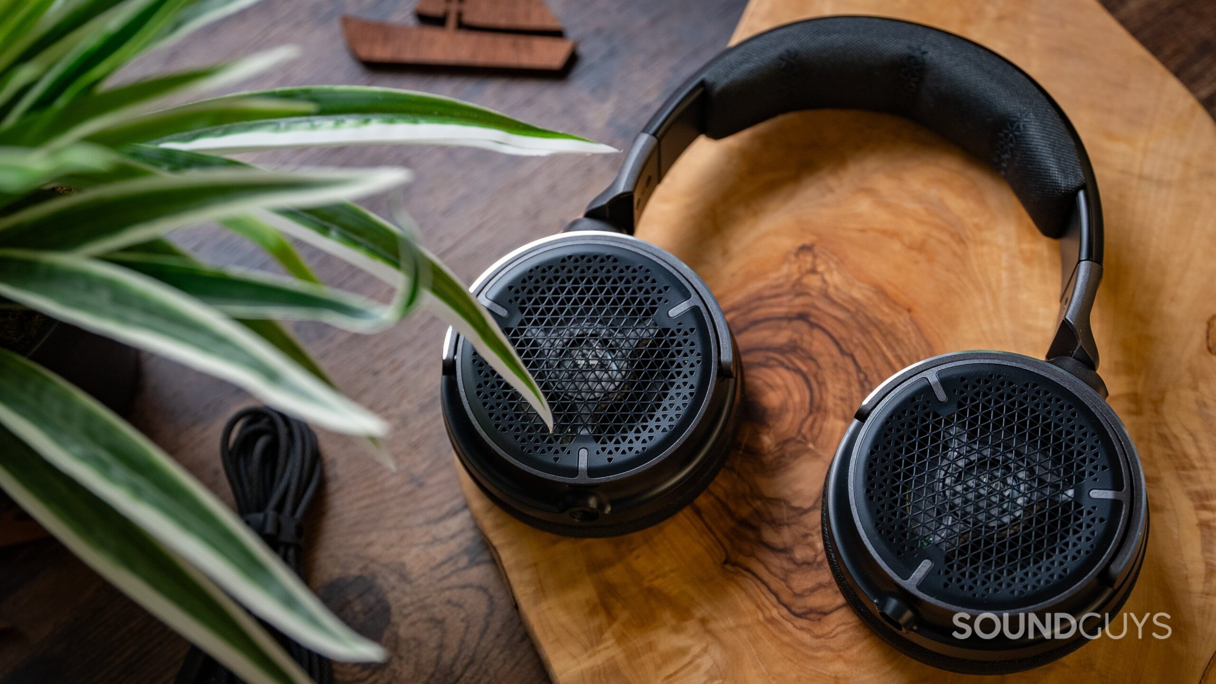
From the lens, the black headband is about 452 mm away.
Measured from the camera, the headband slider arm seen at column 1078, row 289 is 401 mm away.
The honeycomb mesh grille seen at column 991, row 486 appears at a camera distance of 370 mm.
